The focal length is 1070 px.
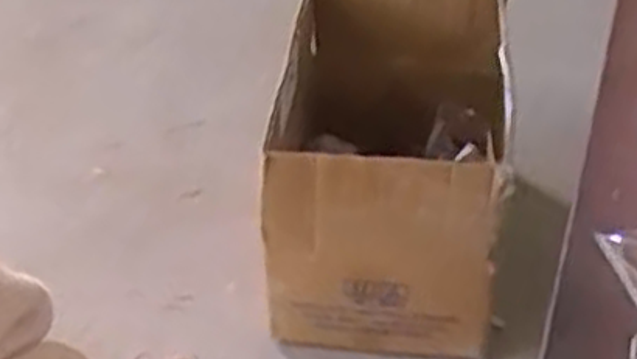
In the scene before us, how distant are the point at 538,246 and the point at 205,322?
43.8cm

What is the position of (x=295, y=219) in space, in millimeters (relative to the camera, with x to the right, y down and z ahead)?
(-25, 45, 1209)

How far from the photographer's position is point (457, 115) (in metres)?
1.21

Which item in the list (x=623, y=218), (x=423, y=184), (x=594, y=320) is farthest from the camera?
(x=423, y=184)

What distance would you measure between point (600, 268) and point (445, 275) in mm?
746

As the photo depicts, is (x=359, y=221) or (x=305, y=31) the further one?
(x=305, y=31)

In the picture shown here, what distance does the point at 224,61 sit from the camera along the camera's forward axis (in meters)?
1.88

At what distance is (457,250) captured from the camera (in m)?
1.19

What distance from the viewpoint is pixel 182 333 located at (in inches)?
54.75

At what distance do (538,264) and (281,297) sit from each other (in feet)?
1.08

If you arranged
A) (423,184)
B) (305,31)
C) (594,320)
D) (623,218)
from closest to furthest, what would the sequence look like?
(594,320) < (623,218) < (423,184) < (305,31)

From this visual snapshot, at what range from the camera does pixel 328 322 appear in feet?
4.27

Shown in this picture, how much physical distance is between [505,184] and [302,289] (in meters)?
0.29

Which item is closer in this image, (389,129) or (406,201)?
(406,201)

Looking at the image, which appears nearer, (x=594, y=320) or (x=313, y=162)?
(x=594, y=320)

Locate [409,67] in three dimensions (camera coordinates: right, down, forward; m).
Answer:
(0.131, -0.162, 1.544)

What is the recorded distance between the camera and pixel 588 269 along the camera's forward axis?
18.70 inches

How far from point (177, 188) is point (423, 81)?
39.4 centimetres

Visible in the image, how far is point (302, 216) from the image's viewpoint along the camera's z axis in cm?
120.6

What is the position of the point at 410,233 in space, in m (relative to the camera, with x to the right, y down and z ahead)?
(0.104, 0.061, 1.206)

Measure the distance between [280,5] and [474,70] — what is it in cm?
55.6

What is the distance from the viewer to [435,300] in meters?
1.24

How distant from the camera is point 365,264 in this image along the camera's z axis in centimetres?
124.4
